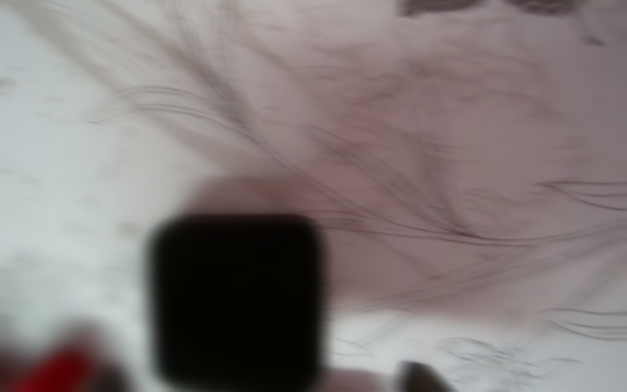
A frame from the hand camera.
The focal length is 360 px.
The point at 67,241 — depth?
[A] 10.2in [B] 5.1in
B
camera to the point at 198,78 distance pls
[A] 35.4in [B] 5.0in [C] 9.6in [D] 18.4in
B
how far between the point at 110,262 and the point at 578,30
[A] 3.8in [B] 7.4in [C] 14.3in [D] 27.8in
B
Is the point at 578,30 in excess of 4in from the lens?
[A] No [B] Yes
B
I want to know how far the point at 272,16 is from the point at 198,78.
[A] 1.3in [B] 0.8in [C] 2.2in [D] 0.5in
A
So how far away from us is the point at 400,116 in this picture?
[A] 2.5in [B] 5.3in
B
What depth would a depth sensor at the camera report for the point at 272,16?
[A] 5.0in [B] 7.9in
A
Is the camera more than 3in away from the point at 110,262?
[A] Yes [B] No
A
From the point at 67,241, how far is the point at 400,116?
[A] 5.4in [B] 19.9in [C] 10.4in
A
